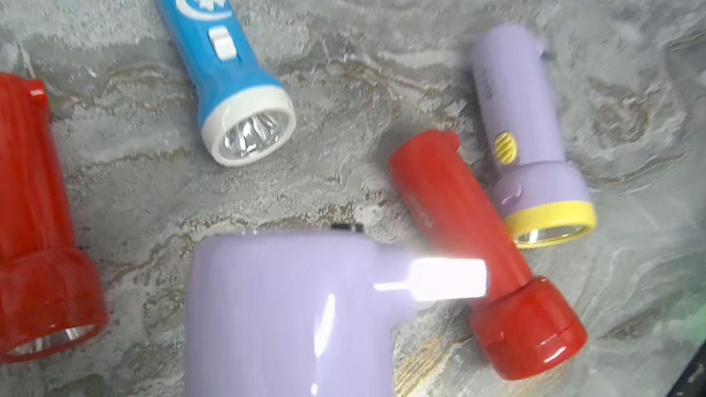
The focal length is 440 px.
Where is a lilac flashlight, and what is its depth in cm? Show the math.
Position in the image: (543, 202)
Opposite edges: (489, 31), (555, 243)
Size in pixels = √((555 − 489)² + (243 − 31)²) = 222 px
Physical size ≈ 11.9 cm
Depth = focal length × physical size / size in pixels = 440 × 11.9 / 222 = 23.6 cm
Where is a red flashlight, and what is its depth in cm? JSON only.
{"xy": [525, 325], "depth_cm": 20.0}
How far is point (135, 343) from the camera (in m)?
0.208
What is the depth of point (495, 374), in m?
0.232
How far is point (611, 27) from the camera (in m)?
0.312
